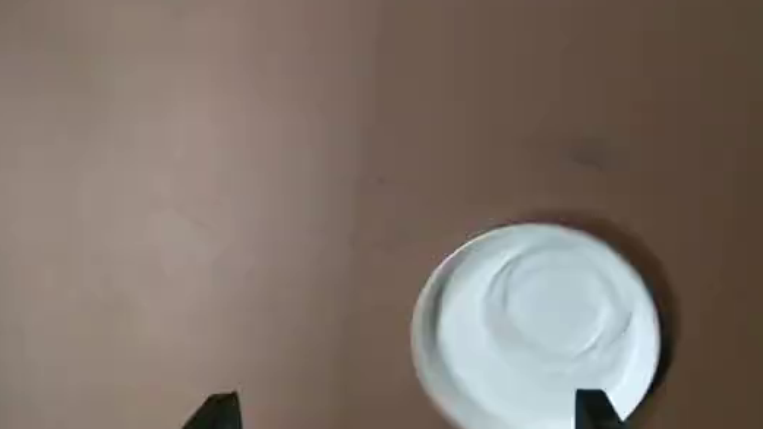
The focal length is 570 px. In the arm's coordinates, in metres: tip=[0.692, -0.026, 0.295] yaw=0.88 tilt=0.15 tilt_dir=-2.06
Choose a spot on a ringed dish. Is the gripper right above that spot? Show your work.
Ringed dish: pixel (538, 334)
Where the gripper would land: (489, 213)
Error right in the image ~ 0.038 m
Error up in the image ~ -0.097 m
Image right, in the arm's axes = (cos(yaw), sin(yaw)) = (cos(0.88), sin(0.88)) = (0.637, 0.771)
Image up, in the arm's axes = (-sin(yaw), cos(yaw)) = (-0.771, 0.637)
Move = error right * image right + error up * image up = 0.038 * (0.637, 0.771) + (-0.097) * (-0.771, 0.637) = (0.099, -0.032) m
New position = tip + move = (0.692, -0.026) + (0.099, -0.032) = (0.791, -0.058) m
Distance to move = sqrt(0.099**2 + (-0.032)**2) = 0.104 m
Lined up (within 0.02 m)? 0.104 >= 0.02, so no
